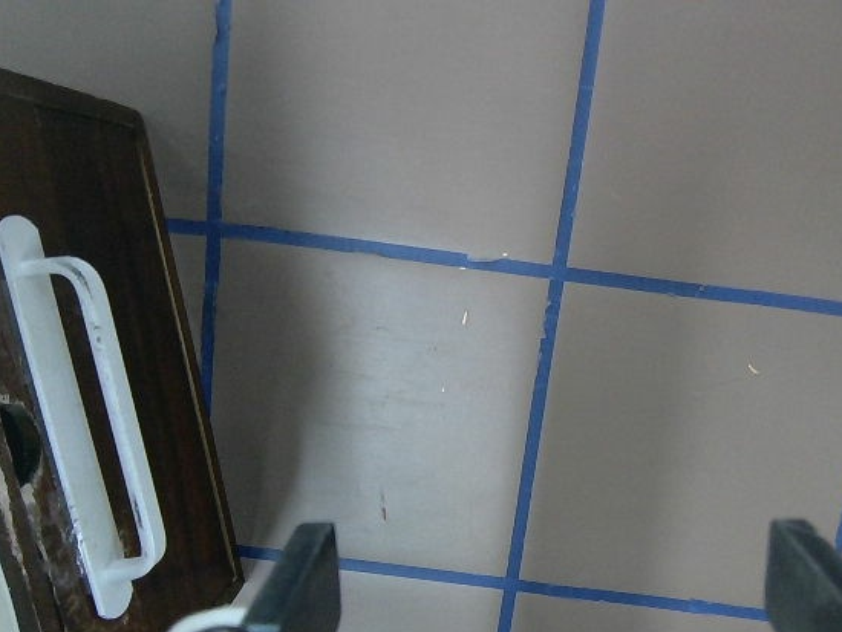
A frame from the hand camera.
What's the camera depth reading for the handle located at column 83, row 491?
0.354 meters
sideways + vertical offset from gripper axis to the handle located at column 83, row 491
left 0.221 meters, down 0.064 meters
